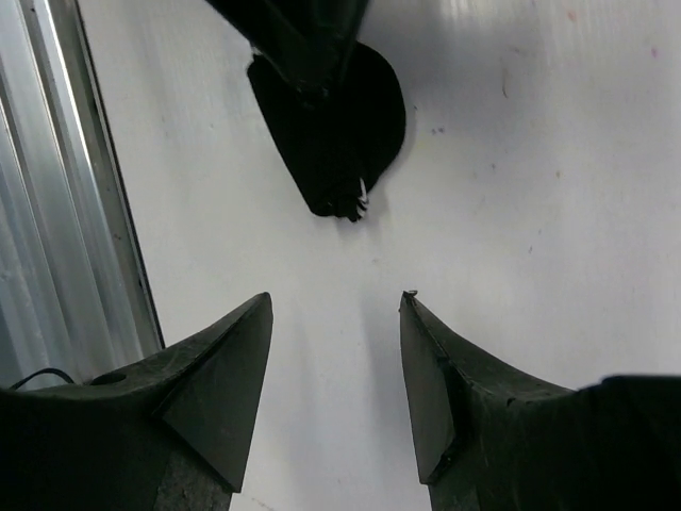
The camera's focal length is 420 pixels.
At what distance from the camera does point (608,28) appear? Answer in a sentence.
From the viewpoint of this photo, point (608,28) is 19.3 cm away.
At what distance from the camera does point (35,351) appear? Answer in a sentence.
From the viewpoint of this photo, point (35,351) is 26.5 cm away.
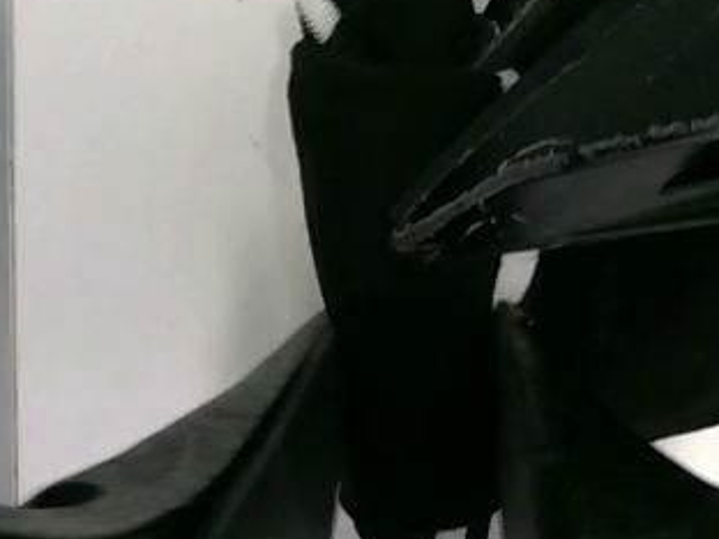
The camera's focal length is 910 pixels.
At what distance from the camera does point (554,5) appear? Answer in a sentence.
From the viewpoint of this photo, point (554,5) is 10.6 cm away.
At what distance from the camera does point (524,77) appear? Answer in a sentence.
From the viewpoint of this photo, point (524,77) is 11.0 cm away.
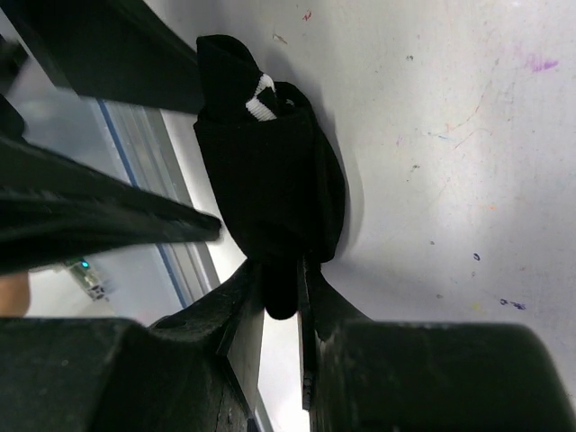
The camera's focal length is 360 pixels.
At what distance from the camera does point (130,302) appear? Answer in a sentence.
From the viewpoint of this photo, point (130,302) is 53.3 cm away.
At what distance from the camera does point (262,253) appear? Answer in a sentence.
From the viewpoint of this photo, point (262,253) is 12.8 cm away.
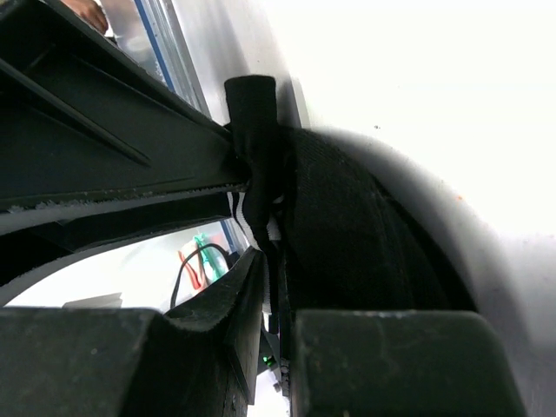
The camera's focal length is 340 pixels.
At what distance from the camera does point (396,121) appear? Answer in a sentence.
From the viewpoint of this photo, point (396,121) is 6.7 cm away.
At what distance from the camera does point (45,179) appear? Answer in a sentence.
From the viewpoint of this photo, point (45,179) is 9.3 cm away.
